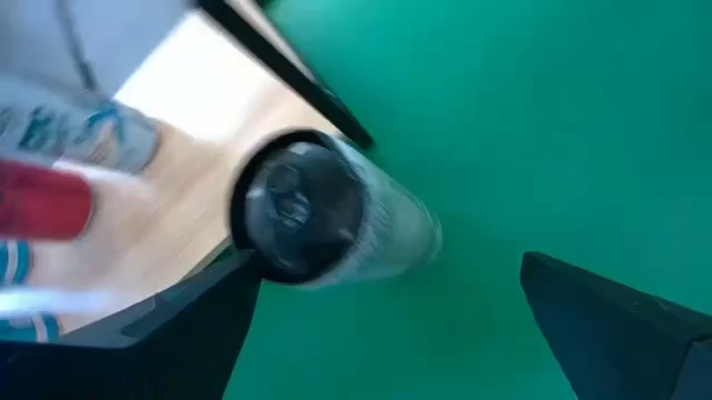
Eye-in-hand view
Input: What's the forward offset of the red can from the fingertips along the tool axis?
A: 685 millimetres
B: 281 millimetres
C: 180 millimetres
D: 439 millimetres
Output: C: 180 millimetres
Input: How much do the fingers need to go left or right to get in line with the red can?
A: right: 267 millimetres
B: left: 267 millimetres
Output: B: left: 267 millimetres
